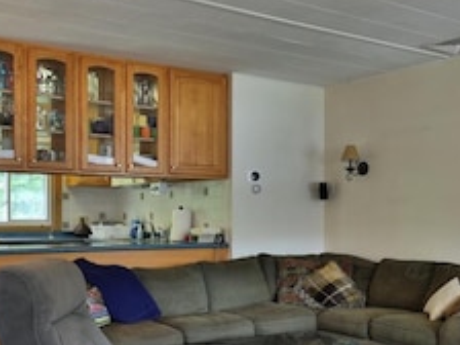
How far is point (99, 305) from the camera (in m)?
4.402
